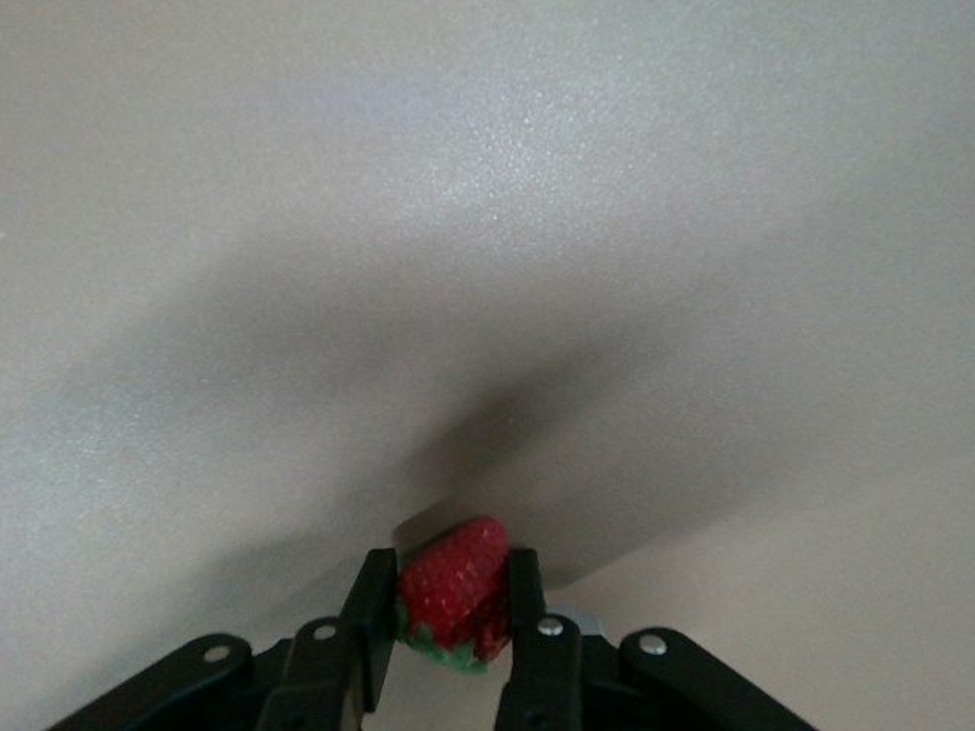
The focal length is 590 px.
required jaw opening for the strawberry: 2.6 centimetres
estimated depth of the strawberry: 13.8 centimetres
